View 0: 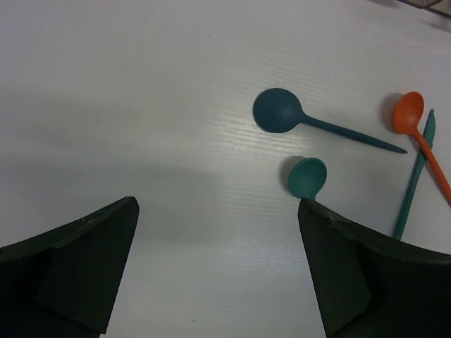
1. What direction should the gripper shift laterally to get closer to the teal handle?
right
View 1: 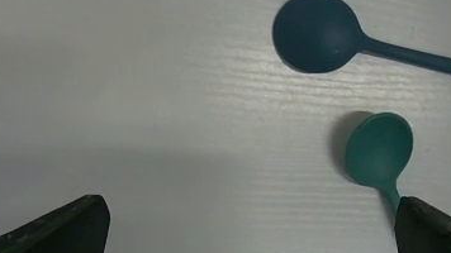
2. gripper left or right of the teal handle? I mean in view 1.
left
